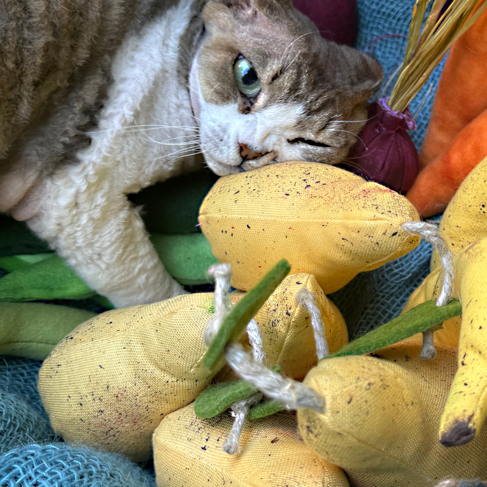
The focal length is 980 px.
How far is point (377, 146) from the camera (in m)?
0.55
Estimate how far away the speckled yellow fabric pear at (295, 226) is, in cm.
44.7
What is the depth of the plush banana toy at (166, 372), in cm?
43.5
